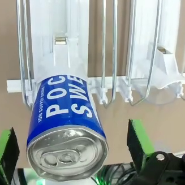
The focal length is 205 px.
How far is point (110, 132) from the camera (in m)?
0.294
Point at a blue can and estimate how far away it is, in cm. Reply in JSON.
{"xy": [63, 124], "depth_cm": 11.4}
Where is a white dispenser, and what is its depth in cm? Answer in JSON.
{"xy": [52, 11], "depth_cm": 21.5}
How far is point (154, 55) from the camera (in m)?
0.223
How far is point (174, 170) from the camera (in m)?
0.090
